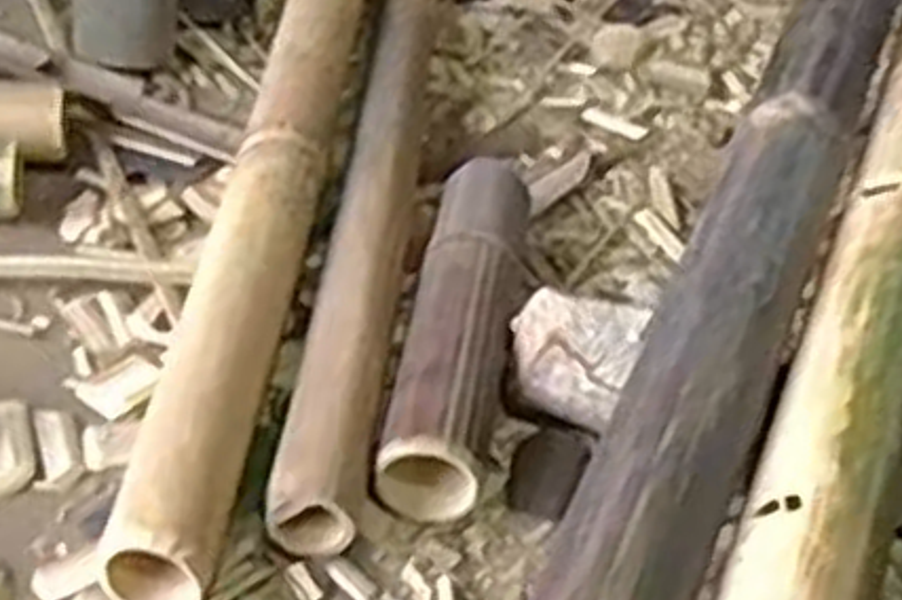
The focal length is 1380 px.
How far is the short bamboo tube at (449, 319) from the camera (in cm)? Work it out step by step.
Endpoints: (497, 158), (416, 523)
Physical span ≈ 21.3 cm
Apparent span = sqrt((497 - 416)^2 + (523 - 158)^2) = 374 px
Distance = focal length * physical span / apparent span = 1380 * 21.3 / 374 = 78.6 cm
